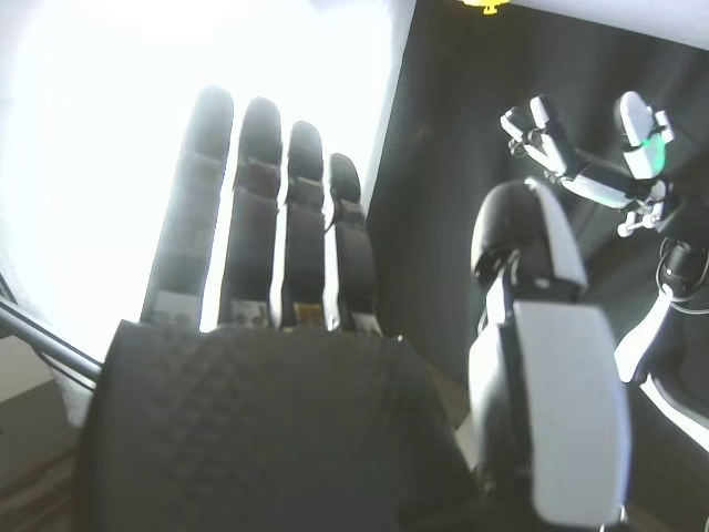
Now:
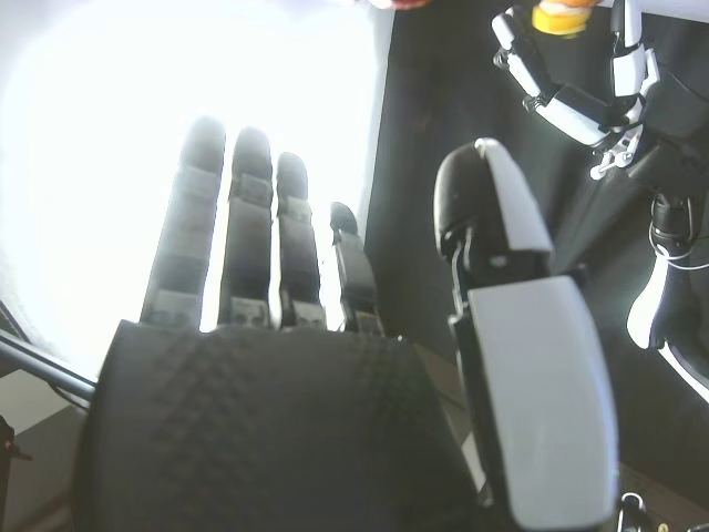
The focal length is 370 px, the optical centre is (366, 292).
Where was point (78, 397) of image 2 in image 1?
[62, 364]
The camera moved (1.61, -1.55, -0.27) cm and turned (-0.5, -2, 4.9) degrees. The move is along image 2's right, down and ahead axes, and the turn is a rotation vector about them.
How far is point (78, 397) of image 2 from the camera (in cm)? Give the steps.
Same point in image 1: (62, 364)
Lens distortion: too large to triangulate
Estimated depth ≈ 40.4 cm
